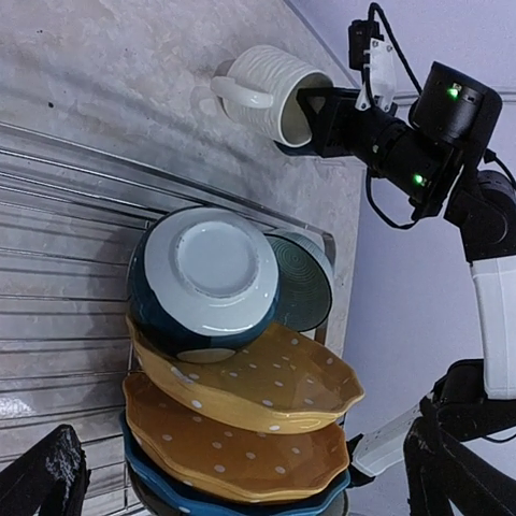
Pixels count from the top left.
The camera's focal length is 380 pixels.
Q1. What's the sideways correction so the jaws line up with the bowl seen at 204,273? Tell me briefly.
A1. About 2.1cm to the left.

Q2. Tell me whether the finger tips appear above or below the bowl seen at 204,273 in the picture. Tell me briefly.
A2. In the picture, the finger tips are below the bowl seen at 204,273.

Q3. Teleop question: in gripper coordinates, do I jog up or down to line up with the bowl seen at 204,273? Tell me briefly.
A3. It's down.

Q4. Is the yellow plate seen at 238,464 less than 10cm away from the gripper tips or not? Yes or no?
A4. No

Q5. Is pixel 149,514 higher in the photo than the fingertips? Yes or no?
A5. No.

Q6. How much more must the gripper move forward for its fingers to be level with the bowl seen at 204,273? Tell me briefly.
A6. Roughly 14.6cm.

